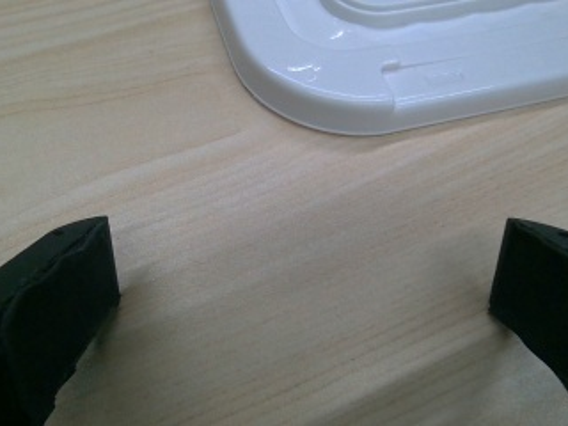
<question>Looking at this photo, is pixel (538, 384) or the white lid at (426, 61) farther from where the picture was taken?
Options: pixel (538, 384) | the white lid at (426, 61)</question>
<answer>the white lid at (426, 61)</answer>
<question>What is the distance between the white lid at (426, 61) and pixel (155, 389), measured point to point?
Options: 12.0 centimeters | 5.9 centimeters</question>
<answer>12.0 centimeters</answer>
<question>From this vantage point, how far off is pixel (155, 389)?
Options: 4.5 centimeters | 16.9 centimeters | 8.7 centimeters | 2.3 centimeters</question>
<answer>8.7 centimeters</answer>
